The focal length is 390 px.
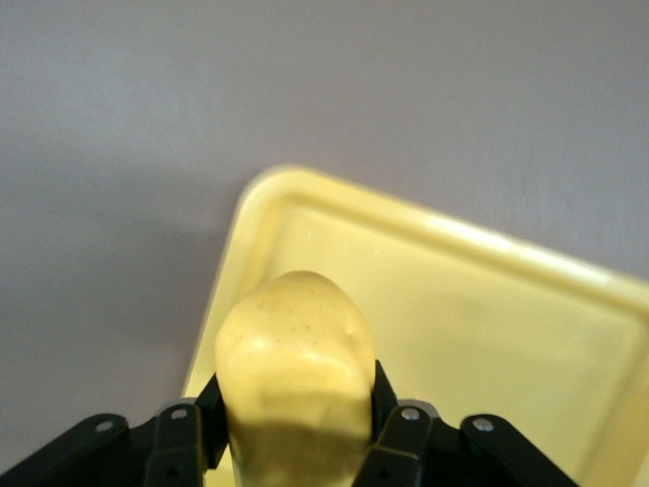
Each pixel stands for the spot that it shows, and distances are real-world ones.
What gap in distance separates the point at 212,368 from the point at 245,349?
18.0 cm

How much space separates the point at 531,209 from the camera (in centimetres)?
28.1

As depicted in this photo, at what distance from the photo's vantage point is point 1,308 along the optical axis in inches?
12.29

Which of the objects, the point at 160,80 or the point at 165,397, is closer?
the point at 160,80

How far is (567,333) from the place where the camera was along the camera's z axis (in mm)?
290

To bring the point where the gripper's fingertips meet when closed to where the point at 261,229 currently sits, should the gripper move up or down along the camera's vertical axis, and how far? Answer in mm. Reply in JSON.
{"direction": "up", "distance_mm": 75}

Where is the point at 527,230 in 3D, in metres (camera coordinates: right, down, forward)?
(0.145, -0.012, 0.283)

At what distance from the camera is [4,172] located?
0.979 feet

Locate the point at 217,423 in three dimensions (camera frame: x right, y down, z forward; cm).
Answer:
(-3.7, 6.0, 13.2)

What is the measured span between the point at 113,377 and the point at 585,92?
1.354ft

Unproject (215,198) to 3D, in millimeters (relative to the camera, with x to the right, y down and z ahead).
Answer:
(-83, -37, 291)

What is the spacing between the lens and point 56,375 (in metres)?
0.316

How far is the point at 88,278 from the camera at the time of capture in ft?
1.000

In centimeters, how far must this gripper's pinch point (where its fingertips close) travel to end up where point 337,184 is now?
14.6

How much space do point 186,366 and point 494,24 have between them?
1.108 ft

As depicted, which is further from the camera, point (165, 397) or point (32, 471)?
point (165, 397)

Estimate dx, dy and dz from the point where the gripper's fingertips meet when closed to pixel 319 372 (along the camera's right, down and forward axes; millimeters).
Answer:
(8, -23, -40)

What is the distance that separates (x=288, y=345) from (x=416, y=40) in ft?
0.782

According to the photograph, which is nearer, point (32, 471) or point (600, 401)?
point (32, 471)

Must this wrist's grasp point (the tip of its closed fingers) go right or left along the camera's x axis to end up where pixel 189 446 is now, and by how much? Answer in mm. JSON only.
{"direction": "left", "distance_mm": 23}

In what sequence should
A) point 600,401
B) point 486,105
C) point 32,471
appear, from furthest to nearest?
point 600,401, point 486,105, point 32,471

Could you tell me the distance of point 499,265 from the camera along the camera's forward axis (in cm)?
28.2

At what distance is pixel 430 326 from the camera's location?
0.297 metres

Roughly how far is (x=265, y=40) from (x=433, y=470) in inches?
10.90

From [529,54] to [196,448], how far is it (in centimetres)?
30.4

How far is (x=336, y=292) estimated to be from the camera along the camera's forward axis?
145 mm

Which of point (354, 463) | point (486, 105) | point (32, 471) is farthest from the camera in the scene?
point (486, 105)
